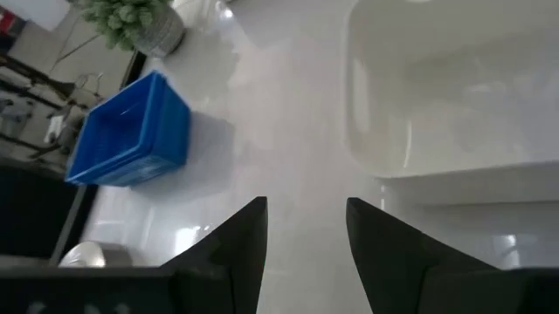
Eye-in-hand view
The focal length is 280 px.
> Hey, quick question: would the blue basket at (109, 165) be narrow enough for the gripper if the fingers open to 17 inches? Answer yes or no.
Yes.
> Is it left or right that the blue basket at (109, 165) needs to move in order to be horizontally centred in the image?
right
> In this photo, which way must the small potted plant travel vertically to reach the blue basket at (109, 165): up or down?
down
